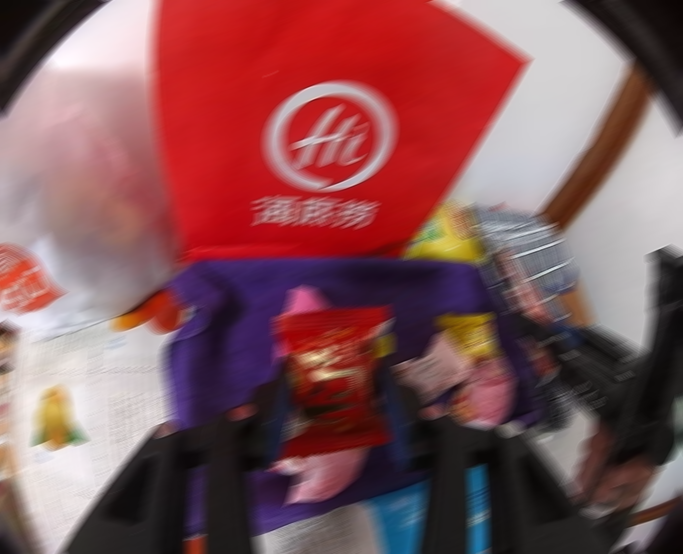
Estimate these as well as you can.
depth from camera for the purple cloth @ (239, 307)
about 0.230 m

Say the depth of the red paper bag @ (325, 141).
about 0.149 m

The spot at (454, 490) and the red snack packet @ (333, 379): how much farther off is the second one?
about 0.060 m

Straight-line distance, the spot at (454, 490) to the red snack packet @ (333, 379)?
about 0.067 m

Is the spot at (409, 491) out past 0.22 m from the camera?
no

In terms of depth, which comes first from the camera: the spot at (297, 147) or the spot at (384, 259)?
the spot at (297, 147)

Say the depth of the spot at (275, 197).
about 0.181 m

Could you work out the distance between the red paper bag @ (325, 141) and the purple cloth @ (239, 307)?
about 0.160 m

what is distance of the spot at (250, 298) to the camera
about 0.237 m

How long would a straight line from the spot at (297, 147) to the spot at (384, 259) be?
about 0.149 m

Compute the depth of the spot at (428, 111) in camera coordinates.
about 0.134 m

